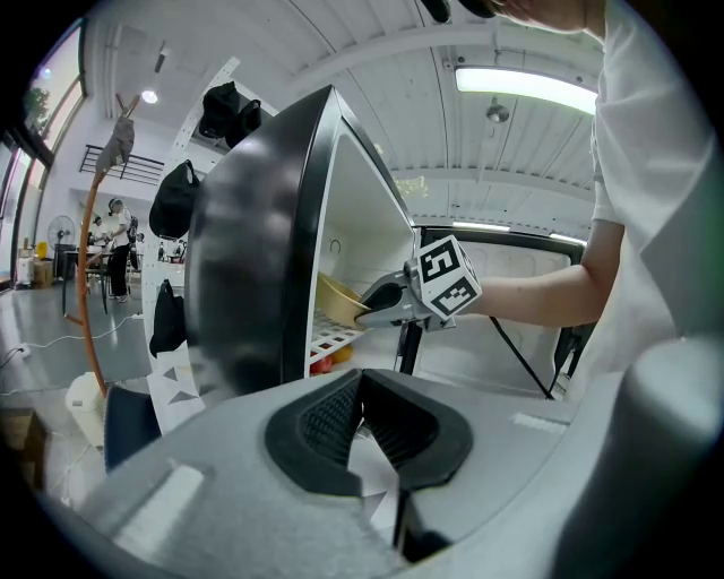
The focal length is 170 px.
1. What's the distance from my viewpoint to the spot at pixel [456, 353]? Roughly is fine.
0.39 m
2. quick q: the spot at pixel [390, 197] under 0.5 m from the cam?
yes
